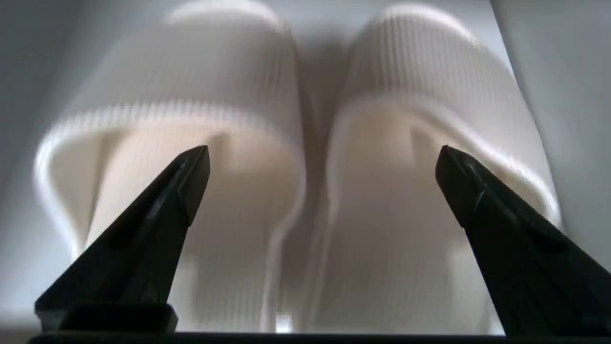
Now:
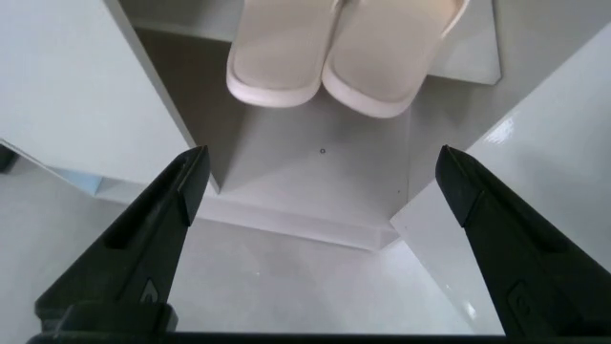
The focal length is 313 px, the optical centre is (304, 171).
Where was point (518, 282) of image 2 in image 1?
on the gripper
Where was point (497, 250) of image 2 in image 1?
on the gripper
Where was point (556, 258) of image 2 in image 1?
on the gripper
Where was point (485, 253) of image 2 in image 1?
on the gripper
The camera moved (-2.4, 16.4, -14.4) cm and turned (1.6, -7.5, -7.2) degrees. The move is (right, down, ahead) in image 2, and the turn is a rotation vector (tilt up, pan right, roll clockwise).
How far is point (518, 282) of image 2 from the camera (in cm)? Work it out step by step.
In image 1: it moves with the camera, so can't triangulate
Depth ~ 8.0 cm
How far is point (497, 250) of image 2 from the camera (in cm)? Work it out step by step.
In image 1: it moves with the camera, so can't triangulate
Depth ~ 8.9 cm
